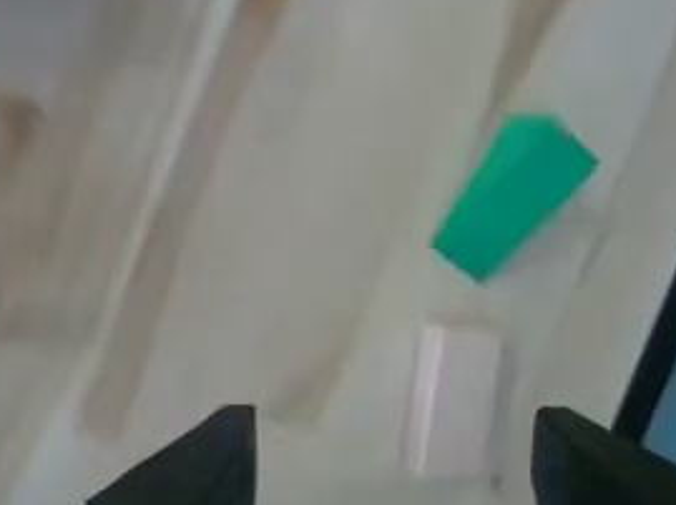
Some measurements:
**Question:** If the camera wanted to lean toward the green block at (513, 197), which way would it lean, right or left?
**Answer:** Right

**Question:** Moving sideways at a steady speed, the green block at (513, 197) would exit the picture slowest by heading which way, left or right?
**Answer:** Left

**Question:** Would the wood block at (456, 393) sit on the left once the photo is rotated through 180 degrees?
**Answer:** Yes

